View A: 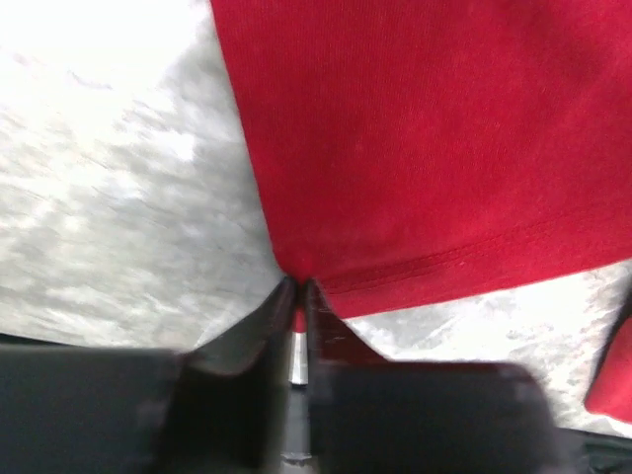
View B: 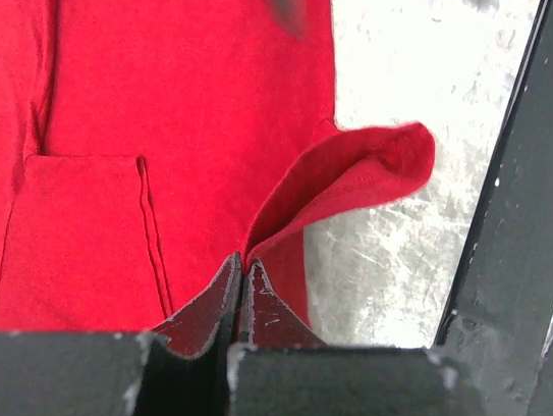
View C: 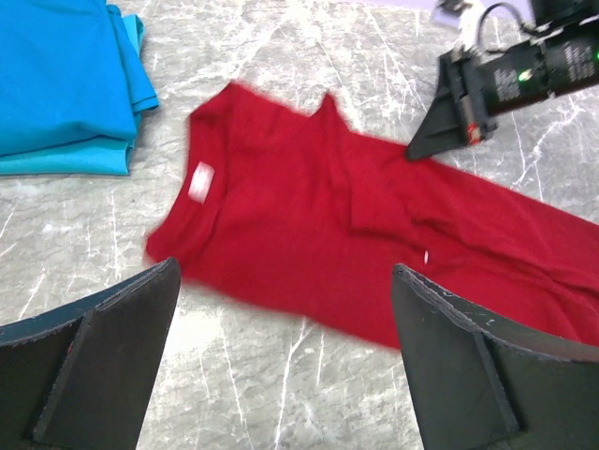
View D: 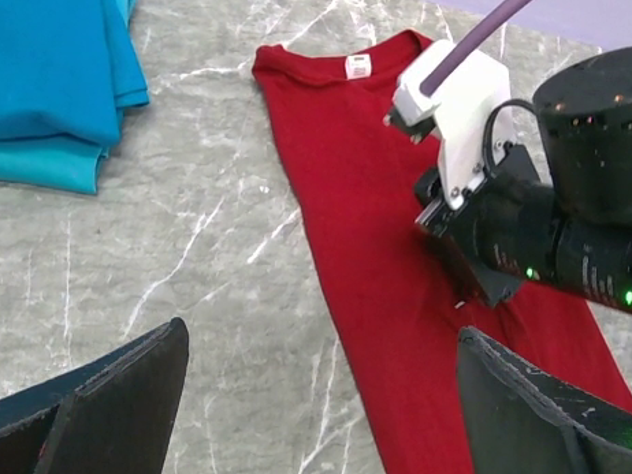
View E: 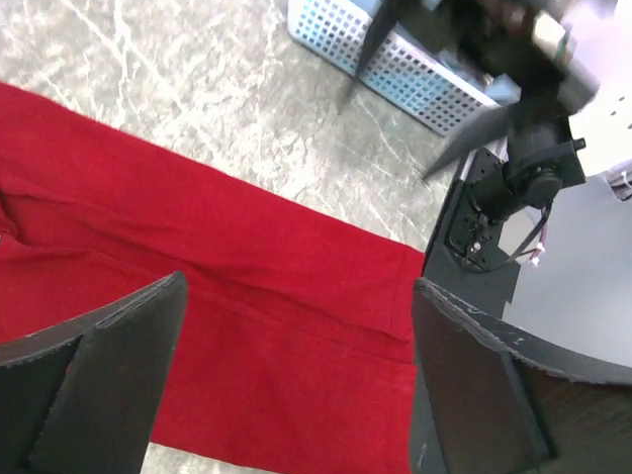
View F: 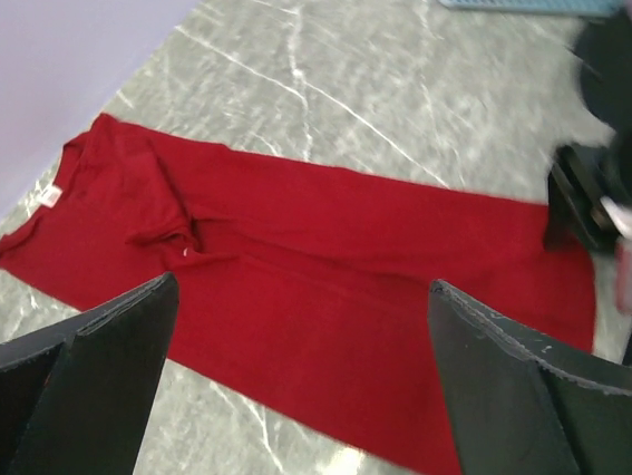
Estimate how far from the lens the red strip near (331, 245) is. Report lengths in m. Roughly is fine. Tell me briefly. Depth: 0.43 m.
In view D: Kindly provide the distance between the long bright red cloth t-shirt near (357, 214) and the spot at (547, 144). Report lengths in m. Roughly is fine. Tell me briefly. About 0.23 m, straight-line.
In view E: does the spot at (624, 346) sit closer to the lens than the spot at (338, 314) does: no
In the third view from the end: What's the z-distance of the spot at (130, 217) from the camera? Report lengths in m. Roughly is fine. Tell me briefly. Roughly 0.39 m from the viewpoint.
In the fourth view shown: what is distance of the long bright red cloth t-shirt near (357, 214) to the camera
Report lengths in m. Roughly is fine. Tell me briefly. 0.44 m from the camera.
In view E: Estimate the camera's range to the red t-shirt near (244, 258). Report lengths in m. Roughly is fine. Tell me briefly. 0.38 m, roughly.
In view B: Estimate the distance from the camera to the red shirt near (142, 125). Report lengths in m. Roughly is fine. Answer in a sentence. It's 0.36 m away.
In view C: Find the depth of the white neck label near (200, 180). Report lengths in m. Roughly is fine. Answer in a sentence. It's roughly 0.38 m from the lens.
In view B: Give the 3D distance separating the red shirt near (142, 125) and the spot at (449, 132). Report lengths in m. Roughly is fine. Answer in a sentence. That's roughly 0.26 m.
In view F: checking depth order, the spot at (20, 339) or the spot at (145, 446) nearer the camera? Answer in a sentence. It's the spot at (20, 339).
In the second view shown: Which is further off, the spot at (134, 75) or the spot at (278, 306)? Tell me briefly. The spot at (134, 75).
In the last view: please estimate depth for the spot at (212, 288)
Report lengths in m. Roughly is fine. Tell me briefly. Roughly 0.44 m.
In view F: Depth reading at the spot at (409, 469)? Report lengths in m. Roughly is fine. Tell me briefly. Roughly 0.33 m from the viewpoint.
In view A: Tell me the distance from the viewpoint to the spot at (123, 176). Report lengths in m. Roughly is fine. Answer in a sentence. That's 0.11 m.
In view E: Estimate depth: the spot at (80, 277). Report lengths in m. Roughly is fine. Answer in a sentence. I'd say 0.32 m.
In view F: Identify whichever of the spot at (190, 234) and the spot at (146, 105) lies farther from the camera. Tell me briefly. Probably the spot at (146, 105).
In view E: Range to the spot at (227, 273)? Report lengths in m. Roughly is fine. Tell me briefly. Approximately 0.37 m.
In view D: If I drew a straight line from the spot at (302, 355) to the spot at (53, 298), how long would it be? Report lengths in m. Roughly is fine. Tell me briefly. Around 0.17 m, point to point.
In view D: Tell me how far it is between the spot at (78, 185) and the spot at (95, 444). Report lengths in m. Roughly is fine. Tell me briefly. Around 0.31 m.
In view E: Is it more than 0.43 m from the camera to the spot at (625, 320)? yes
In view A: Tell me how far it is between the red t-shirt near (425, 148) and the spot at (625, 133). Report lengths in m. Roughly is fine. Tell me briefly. Roughly 0.07 m.
